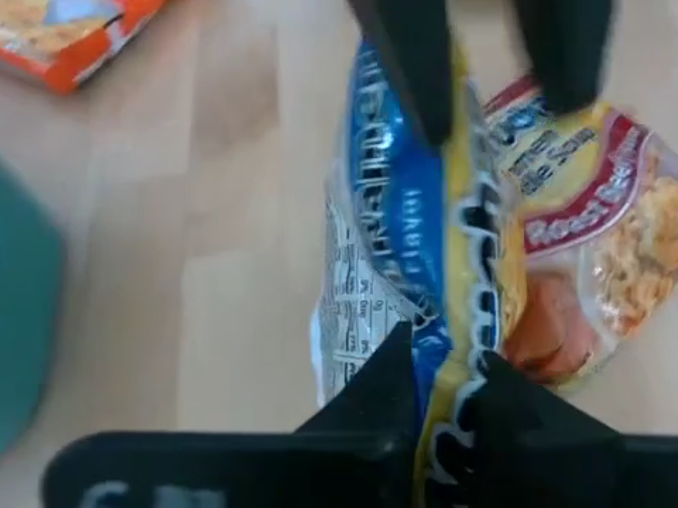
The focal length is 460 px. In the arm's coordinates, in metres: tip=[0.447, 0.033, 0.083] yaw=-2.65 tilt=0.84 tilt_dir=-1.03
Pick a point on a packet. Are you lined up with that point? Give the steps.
Packet: pixel (52, 37)
Going straight down, the gripper lands at: (423, 338)
Error right in the image ≈ -0.187 m
Error up in the image ≈ 0.181 m
Image right, in the arm's axes = (cos(yaw), sin(yaw)) = (cos(-2.65), sin(-2.65)) = (-0.882, -0.472)
Image up, in the arm's axes = (-sin(yaw), cos(yaw)) = (0.472, -0.882)
Move = error right × image right + error up × image up = -0.187 × (-0.882, -0.472) + 0.181 × (0.472, -0.882) = (0.250, -0.071) m
Goal = tip + move = (0.447, 0.033) + (0.250, -0.071) = (0.697, -0.038) m
Distance to move = √(0.250² + (-0.071)²) = 0.260 m
Lined up (within 0.02 m)? 0.260 ≥ 0.02, so no
